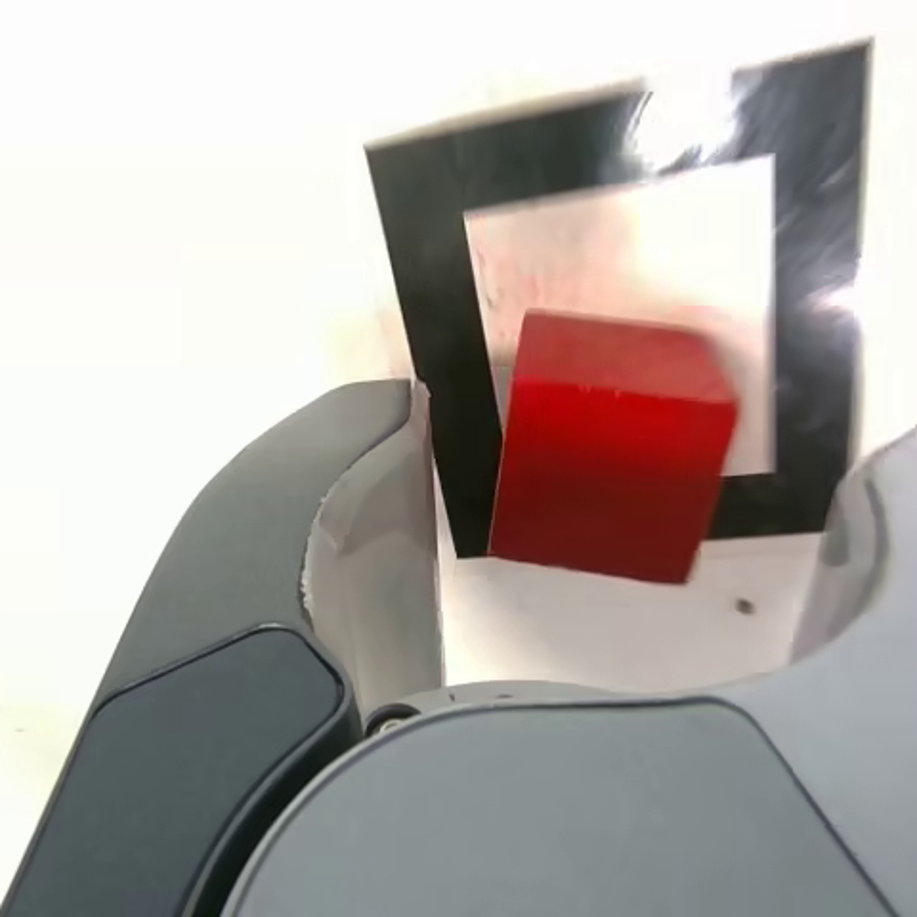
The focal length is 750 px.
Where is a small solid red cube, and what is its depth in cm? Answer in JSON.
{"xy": [612, 444], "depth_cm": 13.7}
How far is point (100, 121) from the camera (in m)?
0.17
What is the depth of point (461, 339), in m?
0.17
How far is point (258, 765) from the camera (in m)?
0.06
